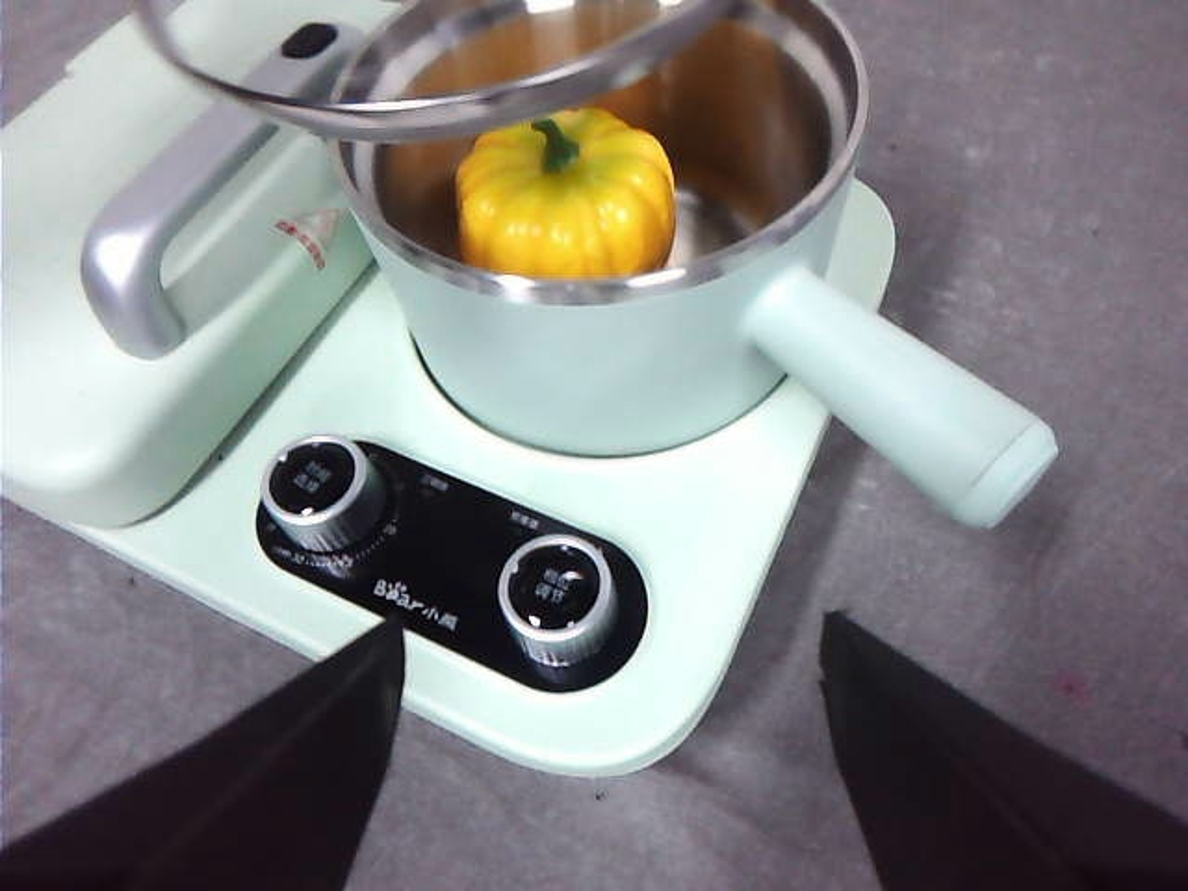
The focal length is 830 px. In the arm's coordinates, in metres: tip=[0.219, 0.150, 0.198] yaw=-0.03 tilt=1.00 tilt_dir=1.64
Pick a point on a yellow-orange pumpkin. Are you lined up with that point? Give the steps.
Yellow-orange pumpkin: pixel (567, 195)
Spot straight below the gripper: (686, 859)
Gap right in the image ≈ -0.025 m
Gap up in the image ≈ 0.183 m
Image right, in the arm's axes = (cos(yaw), sin(yaw)) = (cos(-0.03), sin(-0.03)) = (1.000, -0.030)
Image up, in the arm's axes = (-sin(yaw), cos(yaw)) = (0.030, 1.000)
Move = gap right · image right + gap up · image up = -0.025 · (1.000, -0.030) + 0.183 · (0.030, 1.000) = (-0.020, 0.184) m
Target = tip + move = (0.219, 0.150) + (-0.020, 0.184) = (0.199, 0.334) m
Distance to move = √((-0.020)² + 0.184²) = 0.185 m
Lined up (within 0.02 m)? 0.185 ≥ 0.02, so no
